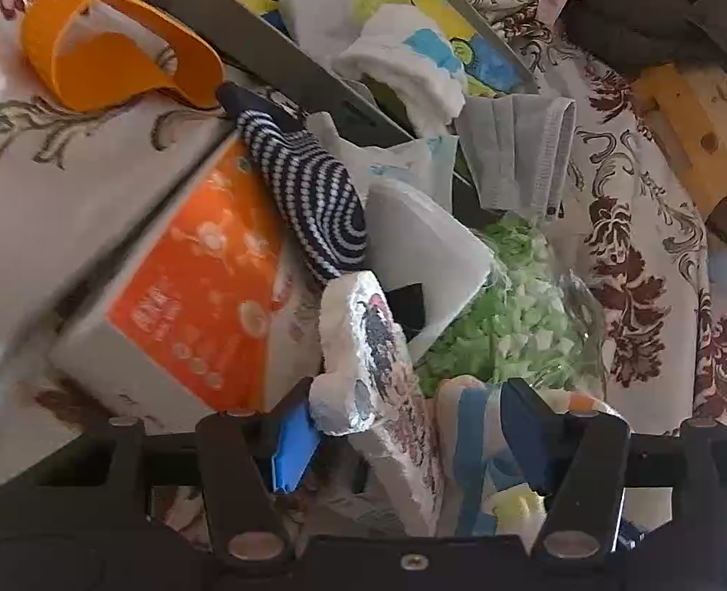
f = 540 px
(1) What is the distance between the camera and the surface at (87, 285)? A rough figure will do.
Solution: Approx. 15 cm.
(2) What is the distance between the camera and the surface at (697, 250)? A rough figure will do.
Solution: Approx. 47 cm.
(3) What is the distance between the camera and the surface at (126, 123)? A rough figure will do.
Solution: Approx. 19 cm.
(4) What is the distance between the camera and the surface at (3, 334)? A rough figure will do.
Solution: Approx. 12 cm.
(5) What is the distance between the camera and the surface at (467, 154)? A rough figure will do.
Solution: Approx. 32 cm.
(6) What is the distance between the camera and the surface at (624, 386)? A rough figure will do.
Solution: Approx. 39 cm.
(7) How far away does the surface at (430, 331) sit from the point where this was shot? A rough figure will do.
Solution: Approx. 21 cm.
